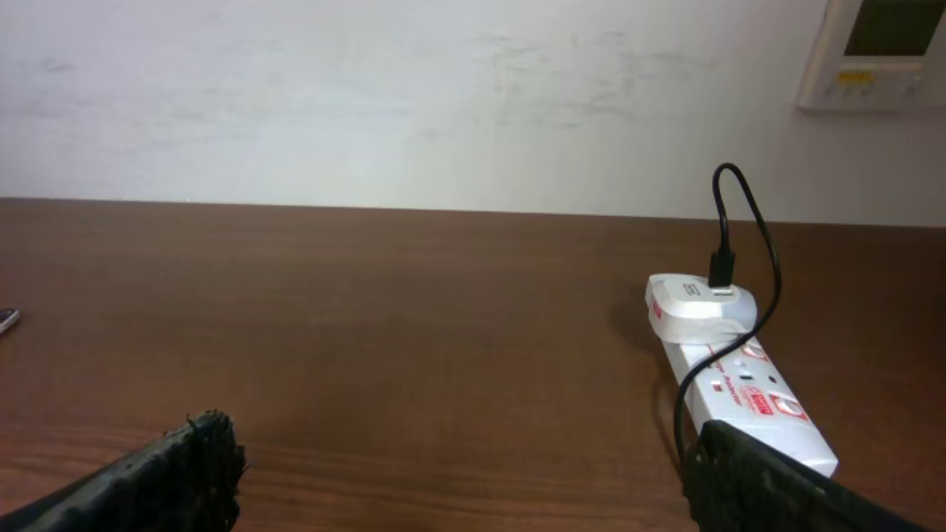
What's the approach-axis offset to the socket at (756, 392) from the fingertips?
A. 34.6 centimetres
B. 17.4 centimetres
B

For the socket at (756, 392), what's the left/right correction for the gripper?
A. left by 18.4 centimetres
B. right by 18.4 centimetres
B

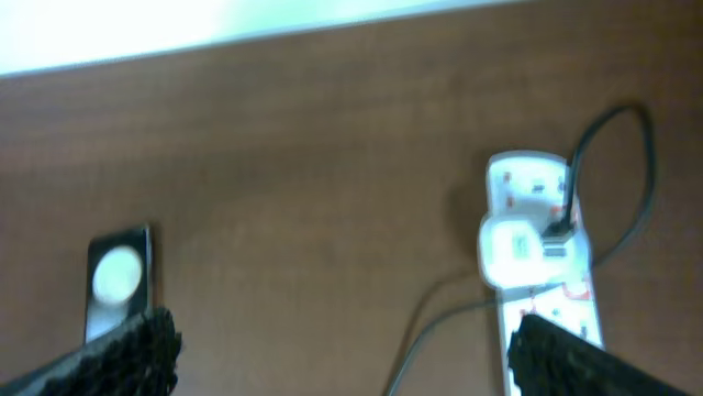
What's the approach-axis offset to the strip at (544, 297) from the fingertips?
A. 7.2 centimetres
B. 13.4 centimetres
B

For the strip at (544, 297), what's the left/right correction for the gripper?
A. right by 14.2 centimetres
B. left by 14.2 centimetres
A

